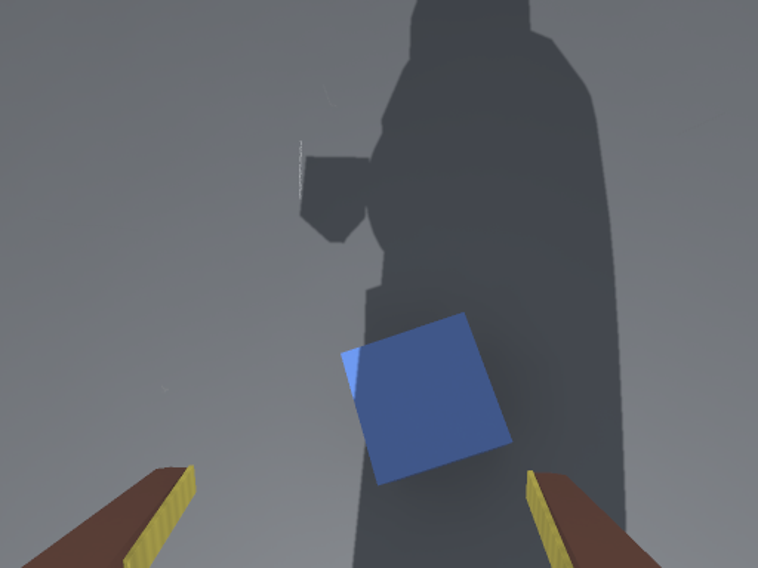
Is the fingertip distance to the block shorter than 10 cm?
Yes.

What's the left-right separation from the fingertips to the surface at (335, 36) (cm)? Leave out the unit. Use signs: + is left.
+2.8

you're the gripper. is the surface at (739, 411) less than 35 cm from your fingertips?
Yes.

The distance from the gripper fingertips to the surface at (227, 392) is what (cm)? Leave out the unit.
14.6

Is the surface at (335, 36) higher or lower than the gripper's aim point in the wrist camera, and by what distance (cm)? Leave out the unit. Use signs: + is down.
-12.2

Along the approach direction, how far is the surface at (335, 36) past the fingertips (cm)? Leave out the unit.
21.6

